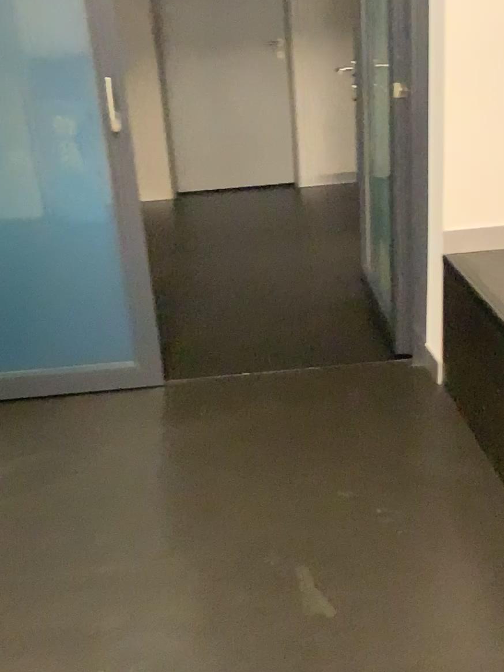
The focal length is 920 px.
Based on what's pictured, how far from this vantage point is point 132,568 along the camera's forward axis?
2414 mm

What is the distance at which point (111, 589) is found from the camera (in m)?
2.33

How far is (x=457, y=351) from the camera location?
9.88 feet

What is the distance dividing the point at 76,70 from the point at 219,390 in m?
1.23

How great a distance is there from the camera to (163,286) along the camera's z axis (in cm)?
480

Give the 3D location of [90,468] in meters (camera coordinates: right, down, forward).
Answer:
(-0.52, 0.42, 2.93)

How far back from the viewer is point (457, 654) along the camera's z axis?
200 cm

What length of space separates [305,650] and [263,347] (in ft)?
6.14

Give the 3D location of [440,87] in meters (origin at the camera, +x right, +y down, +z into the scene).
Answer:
(0.60, -0.79, 2.96)

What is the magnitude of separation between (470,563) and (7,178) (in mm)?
2020

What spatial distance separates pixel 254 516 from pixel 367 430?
59 cm

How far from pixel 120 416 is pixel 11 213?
817 millimetres

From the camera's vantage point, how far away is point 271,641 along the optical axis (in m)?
2.10

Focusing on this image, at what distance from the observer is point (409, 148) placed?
3.29 meters

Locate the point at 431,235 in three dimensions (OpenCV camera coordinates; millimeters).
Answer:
(604, -339, 3104)

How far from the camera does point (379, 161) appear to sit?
349cm

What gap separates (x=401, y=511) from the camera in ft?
8.37
